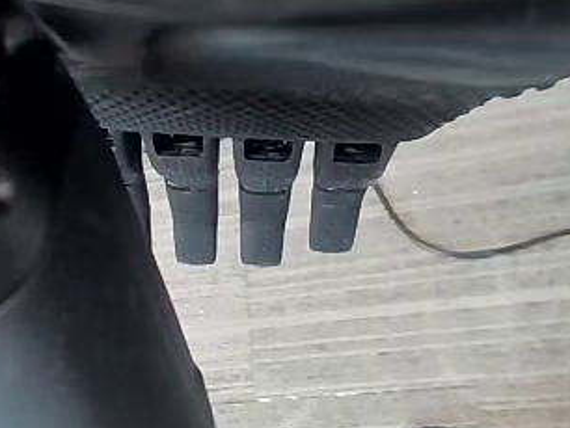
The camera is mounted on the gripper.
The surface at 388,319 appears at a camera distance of 24.1in.
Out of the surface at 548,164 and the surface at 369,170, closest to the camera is the surface at 369,170.
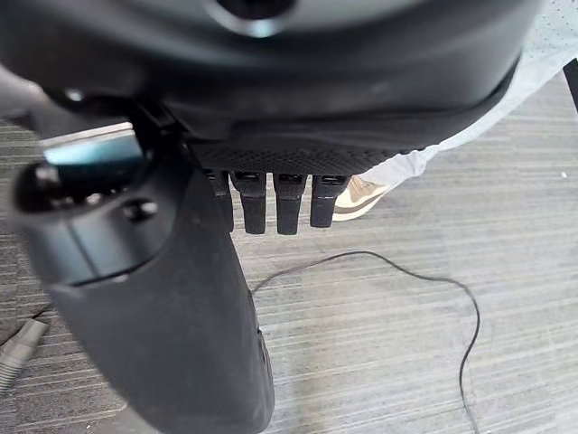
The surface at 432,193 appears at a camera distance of 27.1in.
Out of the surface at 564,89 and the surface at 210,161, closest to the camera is the surface at 210,161.
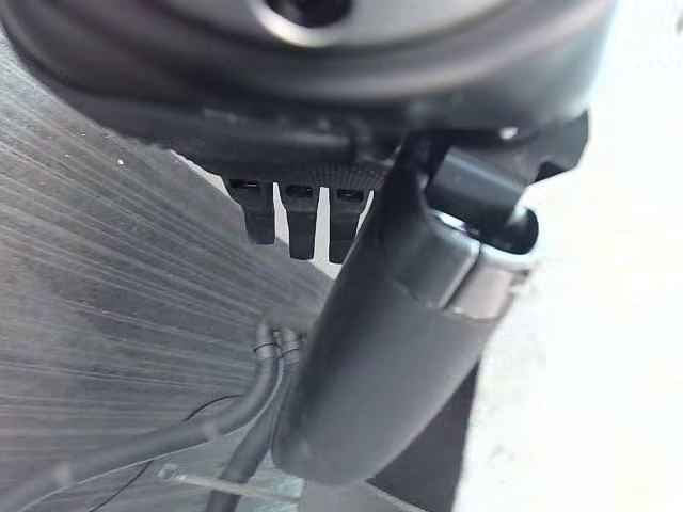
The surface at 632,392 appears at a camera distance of 5.1in.
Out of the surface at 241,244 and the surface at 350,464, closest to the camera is the surface at 350,464.
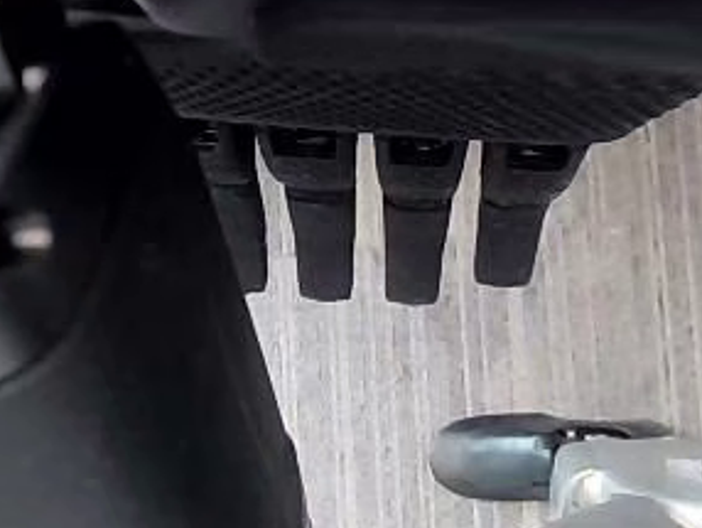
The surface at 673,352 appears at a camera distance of 21.8in.
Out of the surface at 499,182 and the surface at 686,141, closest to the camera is the surface at 499,182.
